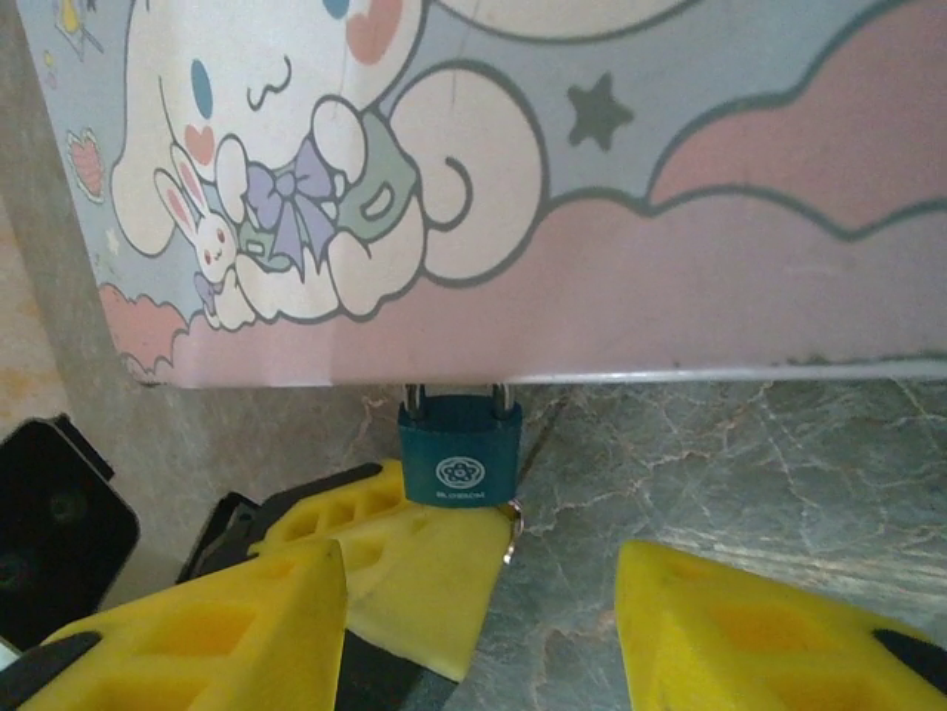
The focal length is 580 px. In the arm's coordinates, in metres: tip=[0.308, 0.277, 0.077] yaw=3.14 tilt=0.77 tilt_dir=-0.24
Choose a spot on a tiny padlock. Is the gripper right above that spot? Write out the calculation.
Tiny padlock: at (459, 437)
Going straight down, the gripper lands at: (654, 448)
Gap right in the image: about -0.019 m
Gap up in the image: about 0.012 m
Image right, in the arm's axes = (cos(yaw), sin(yaw)) = (cos(3.14), sin(3.14)) = (-1.000, 0.002)
Image up, in the arm's axes = (-sin(yaw), cos(yaw)) = (-0.002, -1.000)
Move = gap right * image right + gap up * image up = -0.019 * (-1.000, 0.002) + 0.012 * (-0.002, -1.000) = (0.019, -0.012) m
Target = tip + move = (0.308, 0.277) + (0.019, -0.012) = (0.327, 0.265) m
Distance to move = sqrt(0.019^2 + (-0.012)^2) = 0.022 m
Lined up (within 0.02 m)? 0.022 >= 0.02, so no
